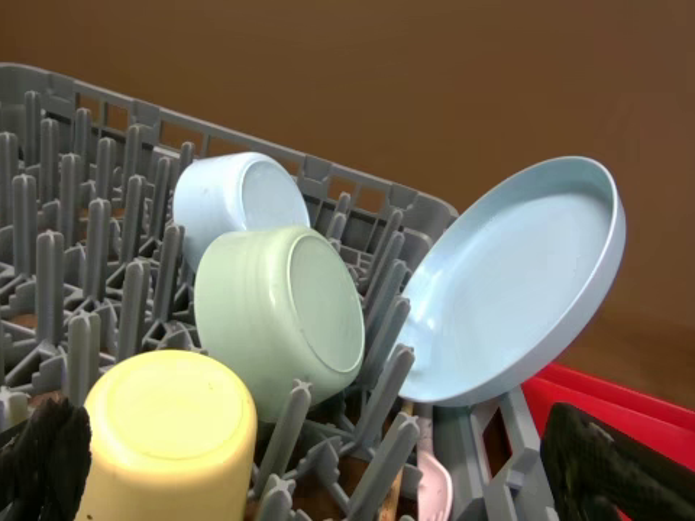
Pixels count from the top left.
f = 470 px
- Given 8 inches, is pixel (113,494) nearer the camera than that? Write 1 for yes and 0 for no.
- 1
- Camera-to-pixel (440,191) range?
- 24.3 inches
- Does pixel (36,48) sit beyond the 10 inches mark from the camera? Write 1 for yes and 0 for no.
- 1
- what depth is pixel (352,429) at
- 11.9 inches
